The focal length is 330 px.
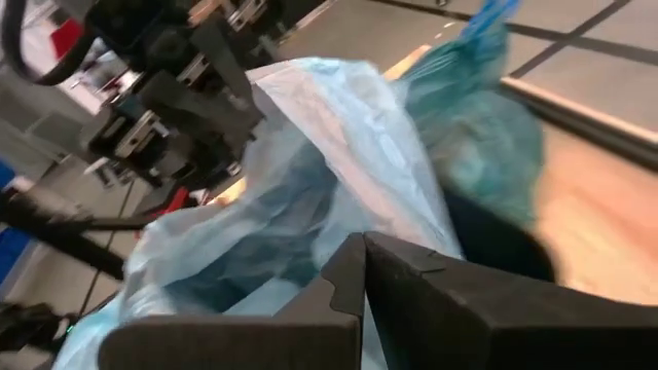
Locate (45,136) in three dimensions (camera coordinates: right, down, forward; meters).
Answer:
(-2.108, -0.384, 2.441)

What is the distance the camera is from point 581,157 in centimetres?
38.1

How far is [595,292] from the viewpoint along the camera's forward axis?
294 mm

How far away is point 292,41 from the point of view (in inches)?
160.25

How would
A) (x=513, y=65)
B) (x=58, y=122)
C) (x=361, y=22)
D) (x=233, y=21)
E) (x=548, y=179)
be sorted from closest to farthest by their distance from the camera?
1. (x=233, y=21)
2. (x=548, y=179)
3. (x=513, y=65)
4. (x=58, y=122)
5. (x=361, y=22)

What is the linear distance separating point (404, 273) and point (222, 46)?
21.2cm

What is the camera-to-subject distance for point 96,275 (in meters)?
2.73

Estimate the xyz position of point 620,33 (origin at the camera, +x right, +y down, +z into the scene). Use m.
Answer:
(1.342, -0.715, 1.526)

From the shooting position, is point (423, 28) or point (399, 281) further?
point (423, 28)

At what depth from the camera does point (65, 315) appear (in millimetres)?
734

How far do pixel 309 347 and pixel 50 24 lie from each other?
198.43 inches

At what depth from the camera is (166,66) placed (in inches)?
9.30

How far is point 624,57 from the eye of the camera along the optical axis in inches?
56.39

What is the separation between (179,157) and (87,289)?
130.4 cm

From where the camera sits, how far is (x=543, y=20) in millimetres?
1886

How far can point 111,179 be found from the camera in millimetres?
2654

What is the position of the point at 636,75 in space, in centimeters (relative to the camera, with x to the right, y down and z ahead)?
(124.7, -45.7, 134.2)

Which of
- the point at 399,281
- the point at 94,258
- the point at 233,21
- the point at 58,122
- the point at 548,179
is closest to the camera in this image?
the point at 399,281

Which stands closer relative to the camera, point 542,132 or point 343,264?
point 343,264

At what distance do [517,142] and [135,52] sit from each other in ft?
1.21

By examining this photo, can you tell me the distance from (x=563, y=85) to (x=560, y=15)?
61.4cm

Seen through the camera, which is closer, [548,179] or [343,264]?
[343,264]

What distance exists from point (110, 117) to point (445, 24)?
266.3 centimetres
